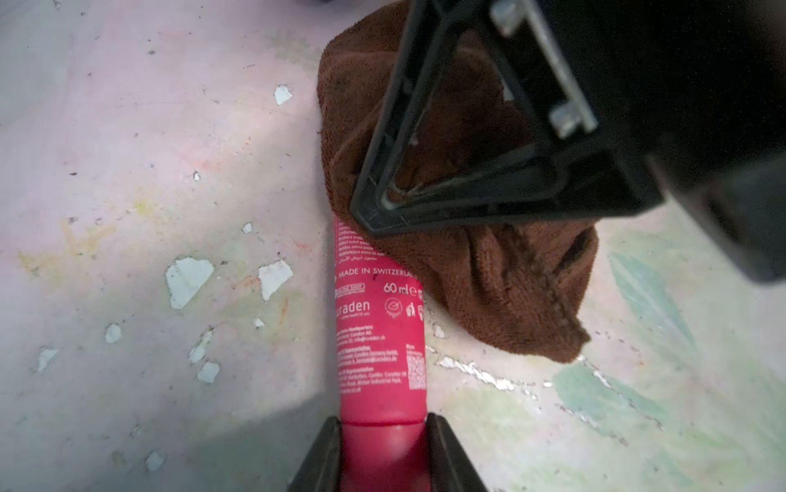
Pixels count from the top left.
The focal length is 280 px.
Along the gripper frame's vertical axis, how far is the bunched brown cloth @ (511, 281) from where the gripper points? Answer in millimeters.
46 mm up.
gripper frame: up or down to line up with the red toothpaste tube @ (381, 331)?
Up.
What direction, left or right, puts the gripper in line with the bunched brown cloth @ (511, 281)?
Right.
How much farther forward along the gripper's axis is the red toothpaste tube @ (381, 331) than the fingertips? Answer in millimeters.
9 mm.
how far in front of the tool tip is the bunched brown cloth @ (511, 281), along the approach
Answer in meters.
0.008 m.
